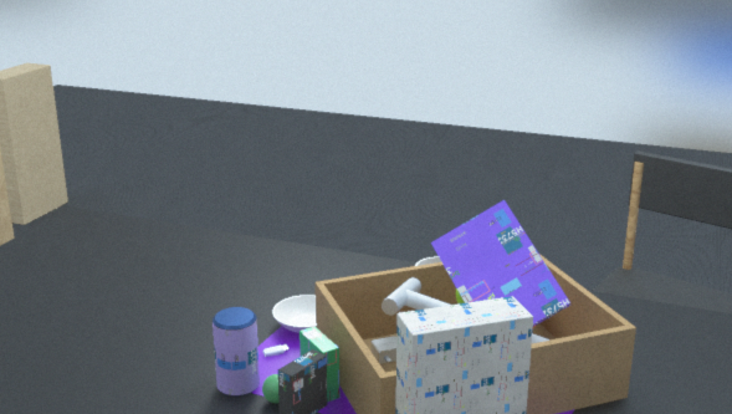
Operator: Point column 556, row 321 — depth? [metres] Number only.
Robot: 1.47
Operator: Please verify whether the lens is less than 0.9 m from the charger at column 384, row 349. Answer yes or no.
Robot: No.
Operator: How far is the box at column 303, row 384 away from the charger at column 384, row 349? [metres] Number only.
Robot: 0.20
Operator: Q: distance between point column 188, row 279 and point column 332, row 371? [metres] Number only.
Robot: 0.51
Operator: Checking: how far is the box at column 303, row 384 from my camera right now? [metres] Number only.
Robot: 1.24
Operator: Give me the depth of point column 443, row 361. [metres] Number only.
Robot: 1.09
Operator: How much distance lies between point column 169, row 338 and point column 443, row 361, point to point? [metres] Number only.
Robot: 0.58
Operator: From this vantage point, how far off is point column 481, row 294? [metres] Number only.
Robot: 1.34
